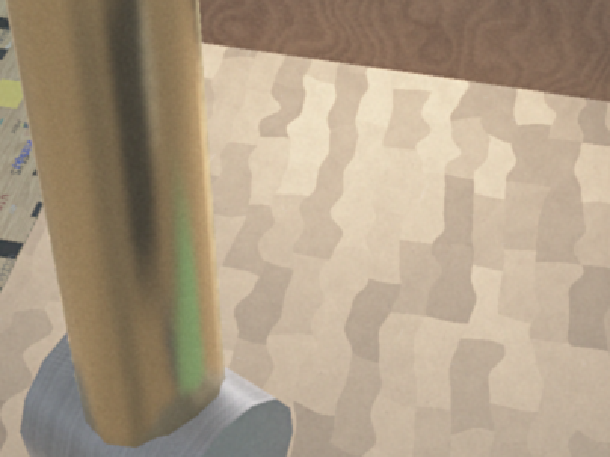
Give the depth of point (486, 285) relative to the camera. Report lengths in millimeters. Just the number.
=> 1061
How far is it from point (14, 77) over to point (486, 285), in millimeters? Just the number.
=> 1846
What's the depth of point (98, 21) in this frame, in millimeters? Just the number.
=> 497
